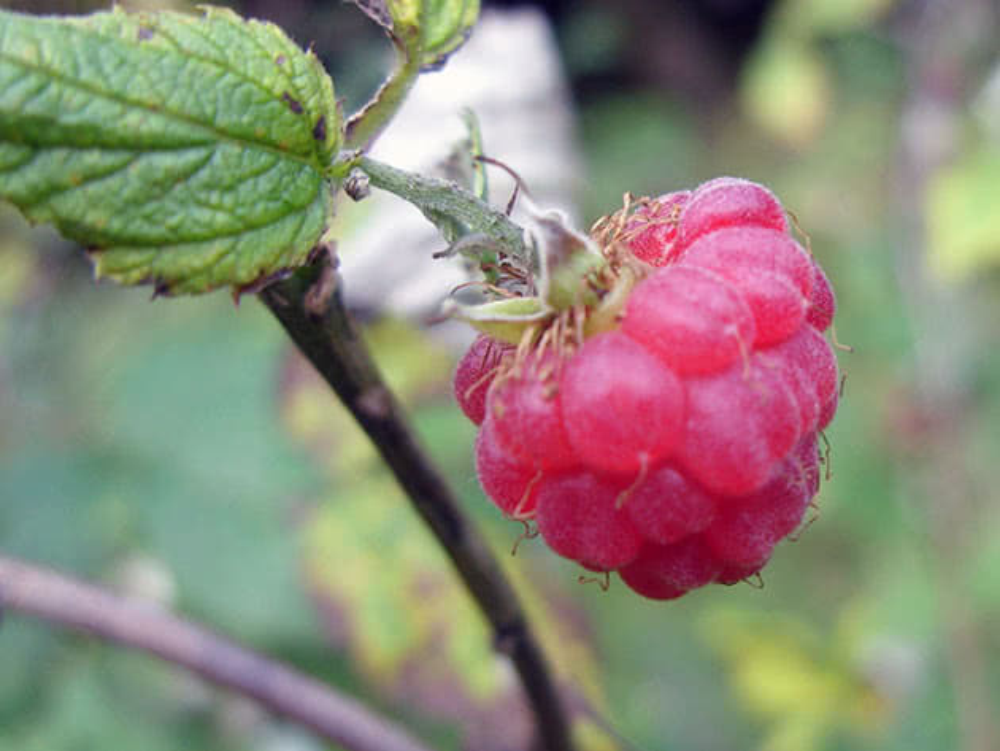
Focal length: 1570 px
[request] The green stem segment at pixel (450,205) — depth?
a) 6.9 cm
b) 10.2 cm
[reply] a
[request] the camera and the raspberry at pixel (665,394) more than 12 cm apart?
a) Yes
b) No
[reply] b
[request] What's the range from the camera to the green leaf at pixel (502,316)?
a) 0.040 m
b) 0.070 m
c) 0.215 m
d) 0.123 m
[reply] b
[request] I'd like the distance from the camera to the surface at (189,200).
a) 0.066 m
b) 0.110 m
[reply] a
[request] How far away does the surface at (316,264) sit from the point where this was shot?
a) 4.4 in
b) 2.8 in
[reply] b
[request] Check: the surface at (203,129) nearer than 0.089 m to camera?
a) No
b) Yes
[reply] b
